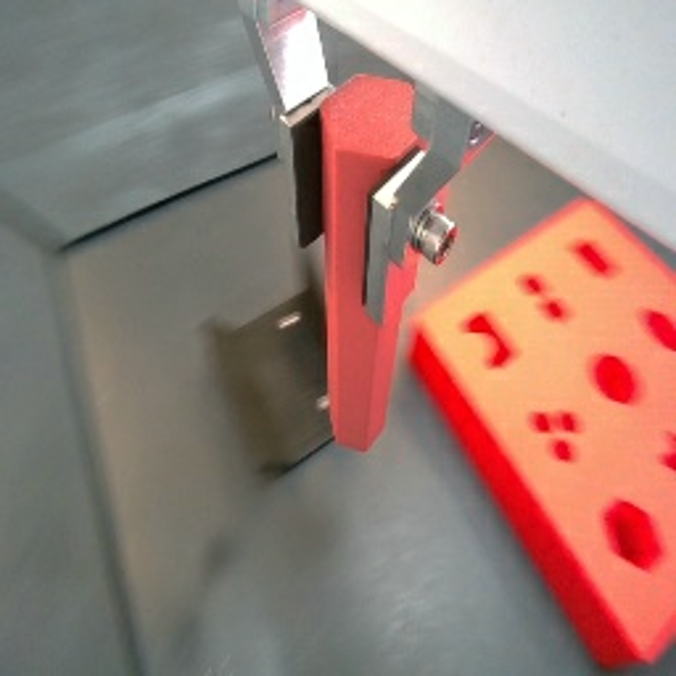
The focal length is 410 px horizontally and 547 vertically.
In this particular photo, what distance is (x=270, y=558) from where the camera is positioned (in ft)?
1.045

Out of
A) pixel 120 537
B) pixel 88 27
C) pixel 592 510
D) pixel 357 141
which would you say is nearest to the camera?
pixel 357 141

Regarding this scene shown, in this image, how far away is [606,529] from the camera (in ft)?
0.921

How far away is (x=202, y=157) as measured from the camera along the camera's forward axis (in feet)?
1.620

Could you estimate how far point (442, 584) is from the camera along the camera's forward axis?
31.1cm

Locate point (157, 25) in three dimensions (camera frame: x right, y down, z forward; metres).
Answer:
(-0.199, -0.270, 0.469)

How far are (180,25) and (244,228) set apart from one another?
0.196m

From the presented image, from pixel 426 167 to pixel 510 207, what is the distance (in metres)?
0.441

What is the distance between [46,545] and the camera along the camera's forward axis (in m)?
0.284

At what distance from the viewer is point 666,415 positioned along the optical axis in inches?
12.57

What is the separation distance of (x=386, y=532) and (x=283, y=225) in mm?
276

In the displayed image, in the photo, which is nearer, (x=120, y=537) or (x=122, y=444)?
(x=120, y=537)

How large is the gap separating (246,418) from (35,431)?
16.7cm

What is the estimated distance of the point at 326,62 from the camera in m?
0.535

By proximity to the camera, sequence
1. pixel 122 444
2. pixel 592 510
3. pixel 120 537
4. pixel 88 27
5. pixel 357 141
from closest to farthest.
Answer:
pixel 357 141
pixel 592 510
pixel 120 537
pixel 122 444
pixel 88 27

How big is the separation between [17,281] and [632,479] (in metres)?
0.542

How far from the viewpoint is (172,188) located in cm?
48.5

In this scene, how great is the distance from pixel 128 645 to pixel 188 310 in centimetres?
22.7

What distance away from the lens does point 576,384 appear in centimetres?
33.0

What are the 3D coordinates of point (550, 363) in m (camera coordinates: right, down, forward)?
(0.182, 0.016, 0.339)

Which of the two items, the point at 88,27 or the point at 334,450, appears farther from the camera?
the point at 88,27

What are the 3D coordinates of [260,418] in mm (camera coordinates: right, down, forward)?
(-59, 51, 346)
